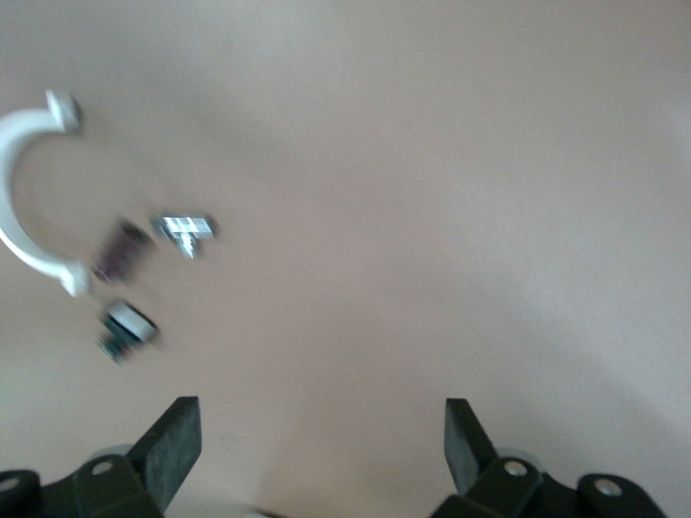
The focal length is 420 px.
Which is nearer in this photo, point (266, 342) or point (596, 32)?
point (596, 32)

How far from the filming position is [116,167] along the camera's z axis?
42.9cm

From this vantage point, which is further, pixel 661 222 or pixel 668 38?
pixel 661 222

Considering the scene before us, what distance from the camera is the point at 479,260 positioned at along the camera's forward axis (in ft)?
1.434

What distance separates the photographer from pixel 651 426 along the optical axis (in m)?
0.477

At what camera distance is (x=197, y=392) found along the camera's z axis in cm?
49.3

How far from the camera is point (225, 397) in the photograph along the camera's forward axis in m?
0.493

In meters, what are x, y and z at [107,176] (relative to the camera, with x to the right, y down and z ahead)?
(-0.251, -0.091, 0.432)

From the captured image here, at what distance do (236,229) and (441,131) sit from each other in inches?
9.04

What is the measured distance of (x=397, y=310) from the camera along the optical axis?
17.92 inches

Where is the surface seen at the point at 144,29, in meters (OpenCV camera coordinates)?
(-0.195, -0.223, 0.395)

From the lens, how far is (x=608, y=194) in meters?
0.414

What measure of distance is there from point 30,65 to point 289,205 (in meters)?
0.286

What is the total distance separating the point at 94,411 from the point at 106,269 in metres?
0.199

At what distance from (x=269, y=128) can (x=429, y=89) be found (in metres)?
0.159

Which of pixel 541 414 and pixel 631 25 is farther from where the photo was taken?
pixel 541 414

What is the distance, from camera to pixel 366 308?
1.496 feet
